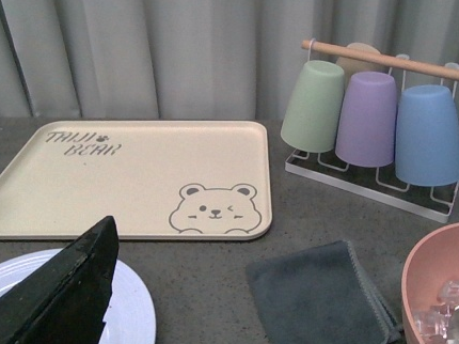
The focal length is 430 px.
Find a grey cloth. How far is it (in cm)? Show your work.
Position in the image: (319, 301)
Edges: (261, 322), (378, 292)
Size in pixels = sqrt((378 - 261)**2 + (322 - 292)**2) = 121 px
Real size ~ 12.2 cm
Distance from the camera = focal length * real size / size in pixels = 430 * 12.2 / 121 = 43.4 cm
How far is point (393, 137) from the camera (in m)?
0.533
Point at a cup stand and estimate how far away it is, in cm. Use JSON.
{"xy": [360, 178], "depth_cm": 60.3}
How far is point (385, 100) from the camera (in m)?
0.515
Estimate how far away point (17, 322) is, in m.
0.066
